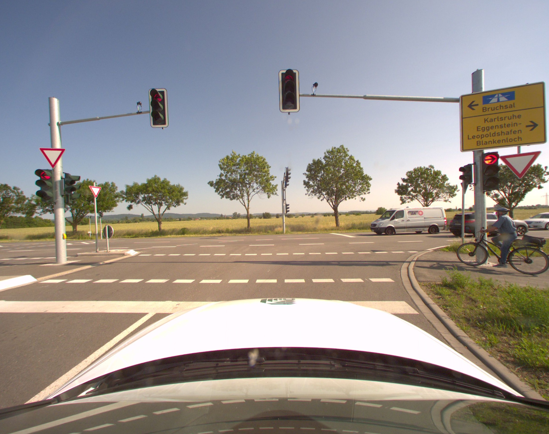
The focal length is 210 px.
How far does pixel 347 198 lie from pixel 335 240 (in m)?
25.3

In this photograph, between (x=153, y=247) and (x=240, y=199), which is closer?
(x=153, y=247)

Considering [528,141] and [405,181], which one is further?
[405,181]

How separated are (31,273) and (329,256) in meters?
9.61

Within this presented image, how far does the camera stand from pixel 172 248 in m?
12.1

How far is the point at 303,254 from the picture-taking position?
8908 mm

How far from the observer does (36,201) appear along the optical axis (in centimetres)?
3443

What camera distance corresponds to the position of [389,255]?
8.18 meters

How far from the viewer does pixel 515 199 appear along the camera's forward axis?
111ft

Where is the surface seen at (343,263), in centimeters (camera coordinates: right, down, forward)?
(227, 151, 704)

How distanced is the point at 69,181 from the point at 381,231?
63.9ft

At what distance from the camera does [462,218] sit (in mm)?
9107

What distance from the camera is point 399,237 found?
15.3 m

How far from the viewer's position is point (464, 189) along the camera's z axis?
913 cm

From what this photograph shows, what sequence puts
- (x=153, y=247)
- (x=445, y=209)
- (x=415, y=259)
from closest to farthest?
(x=415, y=259)
(x=153, y=247)
(x=445, y=209)

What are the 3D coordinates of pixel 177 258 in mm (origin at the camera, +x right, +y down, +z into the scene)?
(-3857, 1620, 8452)

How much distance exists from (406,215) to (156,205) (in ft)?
112

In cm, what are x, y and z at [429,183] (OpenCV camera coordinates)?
(2370, -506, 3269)

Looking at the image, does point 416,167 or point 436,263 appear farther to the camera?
point 416,167

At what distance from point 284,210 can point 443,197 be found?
86.7ft

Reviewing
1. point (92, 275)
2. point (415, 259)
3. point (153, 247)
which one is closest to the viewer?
point (92, 275)

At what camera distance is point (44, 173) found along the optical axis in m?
7.68

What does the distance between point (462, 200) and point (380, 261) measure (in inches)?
206
